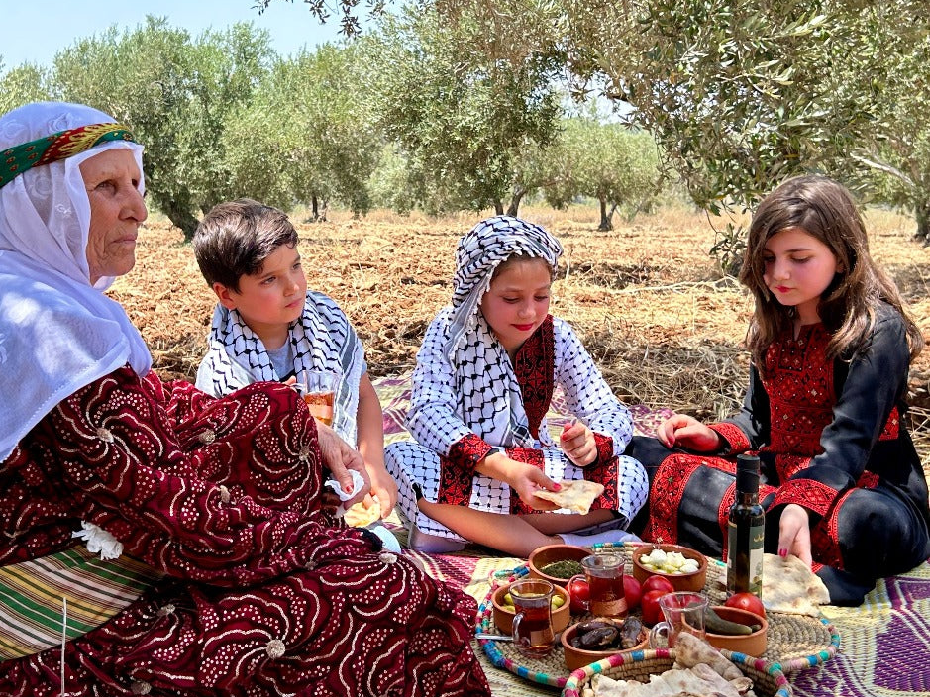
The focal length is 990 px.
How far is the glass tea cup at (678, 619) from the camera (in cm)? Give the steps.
Edge pixels: (651, 633), (705, 633)
Physical size ≈ 14.6 cm
Apparent size = 705 - 651 = 54 px
Distance from the camera = focal length × physical size / apparent size = 990 × 14.6 / 54 = 267.7 cm
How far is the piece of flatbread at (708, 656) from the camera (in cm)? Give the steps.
Edge pixels: (673, 653), (741, 670)
Physical size ≈ 16.7 cm
Apparent size = √((741 - 673)² + (670 - 653)²) = 70 px
Distance from the camera = focal length × physical size / apparent size = 990 × 16.7 / 70 = 236.2 cm
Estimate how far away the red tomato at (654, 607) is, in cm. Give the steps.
Edge pixels: (652, 590), (652, 626)
Physical size ≈ 10.8 cm
Apparent size = 626 - 590 = 36 px
Distance from the camera = focal length × physical size / apparent size = 990 × 10.8 / 36 = 297.0 cm
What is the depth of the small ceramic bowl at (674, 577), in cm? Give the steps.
Edge pixels: (631, 558), (706, 575)
Physical size ≈ 24.4 cm
Apparent size = √((706 - 631)² + (575 - 558)²) = 77 px
Distance from the camera = focal length × physical size / apparent size = 990 × 24.4 / 77 = 313.7 cm
